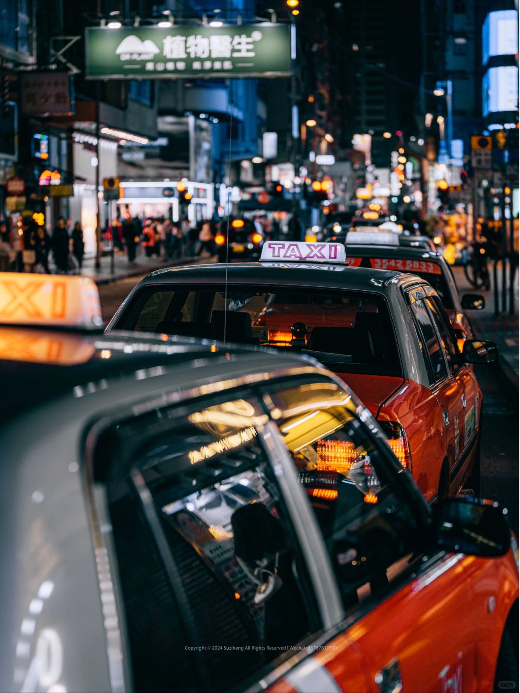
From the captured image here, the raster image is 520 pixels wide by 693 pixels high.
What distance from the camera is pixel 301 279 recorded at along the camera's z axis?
5621mm

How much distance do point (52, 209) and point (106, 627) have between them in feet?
155

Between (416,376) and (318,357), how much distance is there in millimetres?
528

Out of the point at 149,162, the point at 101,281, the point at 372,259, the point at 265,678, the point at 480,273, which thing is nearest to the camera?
the point at 265,678

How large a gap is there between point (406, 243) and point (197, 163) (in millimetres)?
58995

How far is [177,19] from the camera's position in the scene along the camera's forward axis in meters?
31.6

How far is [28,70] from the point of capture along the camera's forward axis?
34.9 metres

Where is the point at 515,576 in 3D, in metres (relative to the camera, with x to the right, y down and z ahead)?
(0.82, 0.74, 3.41)

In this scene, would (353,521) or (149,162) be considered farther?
(149,162)

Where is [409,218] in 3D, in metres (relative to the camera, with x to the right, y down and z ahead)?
(9.11, -7.81, 64.50)

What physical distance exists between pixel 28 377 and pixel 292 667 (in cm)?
76

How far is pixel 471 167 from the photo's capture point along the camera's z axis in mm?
22031

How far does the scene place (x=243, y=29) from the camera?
3100 centimetres

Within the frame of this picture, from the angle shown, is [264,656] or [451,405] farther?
[451,405]

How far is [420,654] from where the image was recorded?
2.56 metres

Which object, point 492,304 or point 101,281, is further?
point 101,281

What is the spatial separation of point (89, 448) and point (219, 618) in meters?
0.61

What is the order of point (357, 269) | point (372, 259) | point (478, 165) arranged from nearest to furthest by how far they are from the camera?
point (357, 269) → point (372, 259) → point (478, 165)

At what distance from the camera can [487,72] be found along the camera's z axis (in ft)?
244

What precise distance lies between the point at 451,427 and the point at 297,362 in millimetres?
3760

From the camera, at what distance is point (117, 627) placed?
5.30 ft

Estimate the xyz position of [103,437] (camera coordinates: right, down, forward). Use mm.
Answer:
(-255, 149, 1721)

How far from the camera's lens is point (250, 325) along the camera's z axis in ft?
19.5
